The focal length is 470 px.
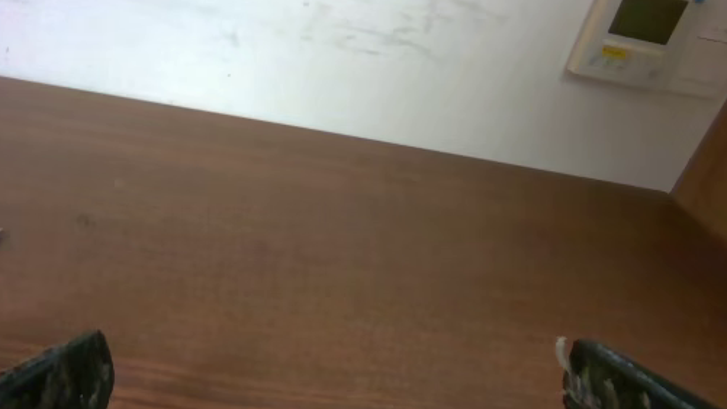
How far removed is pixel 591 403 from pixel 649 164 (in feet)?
2.318

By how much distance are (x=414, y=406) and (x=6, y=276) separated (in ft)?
0.915

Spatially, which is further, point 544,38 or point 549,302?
point 544,38

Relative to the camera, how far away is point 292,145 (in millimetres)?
565

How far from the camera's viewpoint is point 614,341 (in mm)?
392

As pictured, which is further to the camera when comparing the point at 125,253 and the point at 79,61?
the point at 79,61

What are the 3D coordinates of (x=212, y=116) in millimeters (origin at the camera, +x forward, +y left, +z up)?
(582, 191, 111)

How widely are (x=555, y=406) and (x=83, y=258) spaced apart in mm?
342

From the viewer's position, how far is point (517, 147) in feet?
2.151

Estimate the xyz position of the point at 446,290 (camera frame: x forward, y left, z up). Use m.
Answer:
(0.398, -0.068, -0.071)

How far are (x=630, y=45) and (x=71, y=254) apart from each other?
0.640m

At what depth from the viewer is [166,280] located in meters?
0.332

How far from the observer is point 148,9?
525 mm

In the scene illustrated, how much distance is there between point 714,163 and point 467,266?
0.452 m

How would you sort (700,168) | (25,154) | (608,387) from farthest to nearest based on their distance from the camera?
(700,168) → (25,154) → (608,387)

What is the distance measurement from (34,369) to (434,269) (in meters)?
0.365

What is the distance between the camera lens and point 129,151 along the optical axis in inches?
18.41

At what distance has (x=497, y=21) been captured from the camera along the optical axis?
1.851 ft

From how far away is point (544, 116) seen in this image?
2.083ft

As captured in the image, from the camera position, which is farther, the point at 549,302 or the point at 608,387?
the point at 549,302

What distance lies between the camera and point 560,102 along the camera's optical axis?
2.051 ft

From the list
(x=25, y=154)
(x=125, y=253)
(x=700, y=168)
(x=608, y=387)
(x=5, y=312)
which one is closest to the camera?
(x=608, y=387)

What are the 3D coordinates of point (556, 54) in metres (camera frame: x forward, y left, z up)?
(0.591, -0.241, 0.188)
